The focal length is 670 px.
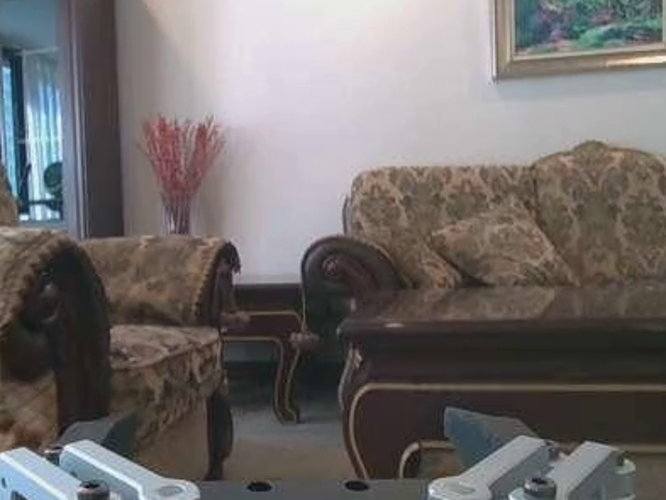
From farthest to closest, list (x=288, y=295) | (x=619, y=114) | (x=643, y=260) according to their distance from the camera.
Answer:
(x=619, y=114) > (x=643, y=260) > (x=288, y=295)

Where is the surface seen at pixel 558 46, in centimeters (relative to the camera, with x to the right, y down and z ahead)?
(94.3, -85.8, 295.3)

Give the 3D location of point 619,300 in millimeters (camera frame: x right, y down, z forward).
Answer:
(493, 90, 1212)

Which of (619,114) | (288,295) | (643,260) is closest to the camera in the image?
(288,295)

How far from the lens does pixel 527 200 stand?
268.9 cm

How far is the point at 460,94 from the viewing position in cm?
300.0

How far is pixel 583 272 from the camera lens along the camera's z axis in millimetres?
2605

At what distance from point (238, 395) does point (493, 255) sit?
1.16 m

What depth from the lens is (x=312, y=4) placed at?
3.06 metres

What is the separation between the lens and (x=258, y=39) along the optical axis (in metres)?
3.08

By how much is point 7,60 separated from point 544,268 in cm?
237.1

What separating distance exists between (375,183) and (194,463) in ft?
5.04

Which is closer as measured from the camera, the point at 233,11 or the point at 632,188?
the point at 632,188

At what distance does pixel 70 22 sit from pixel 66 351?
88.55 inches

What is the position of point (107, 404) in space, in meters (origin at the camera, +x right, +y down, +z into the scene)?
(-0.367, 0.252, 1.045)

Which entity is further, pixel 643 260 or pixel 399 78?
pixel 399 78

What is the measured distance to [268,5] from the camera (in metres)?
3.08

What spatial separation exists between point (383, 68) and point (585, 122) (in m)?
0.88

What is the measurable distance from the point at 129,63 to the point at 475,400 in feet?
8.77

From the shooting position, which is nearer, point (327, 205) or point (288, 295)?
point (288, 295)

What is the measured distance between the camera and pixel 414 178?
2747 millimetres

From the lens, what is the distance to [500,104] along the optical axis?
9.794ft

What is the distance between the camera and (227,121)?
3.09 meters
